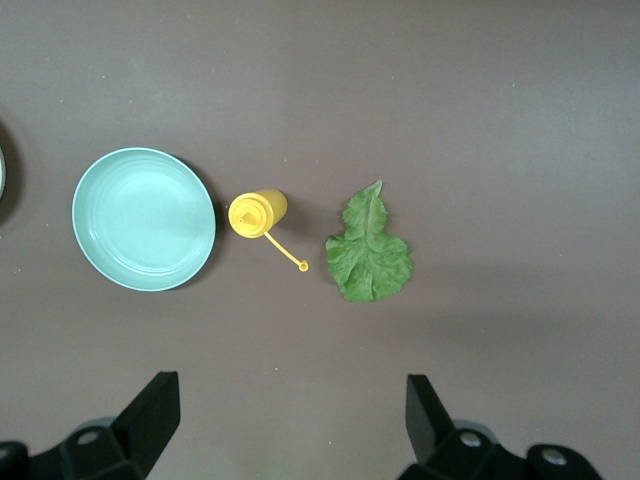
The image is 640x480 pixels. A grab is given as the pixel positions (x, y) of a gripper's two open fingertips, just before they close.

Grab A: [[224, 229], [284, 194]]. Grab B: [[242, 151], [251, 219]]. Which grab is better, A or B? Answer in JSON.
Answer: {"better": "A", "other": "finger_hits_object"}

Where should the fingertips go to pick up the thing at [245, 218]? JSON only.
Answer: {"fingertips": [[223, 231], [286, 194]]}

